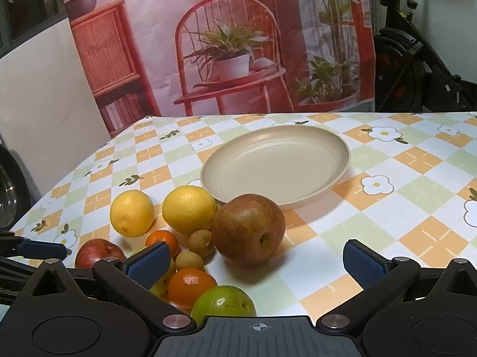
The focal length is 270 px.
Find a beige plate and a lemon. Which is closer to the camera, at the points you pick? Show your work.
Beige plate: pixel (288, 165), depth ≈ 37.5 cm
Lemon: pixel (189, 209), depth ≈ 27.4 cm
Depths: 27.4 < 37.5
Answer: lemon
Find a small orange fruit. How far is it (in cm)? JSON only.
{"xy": [189, 283], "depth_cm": 20.7}
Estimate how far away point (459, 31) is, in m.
0.906
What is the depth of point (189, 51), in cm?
87.7
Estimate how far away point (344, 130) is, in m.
0.441
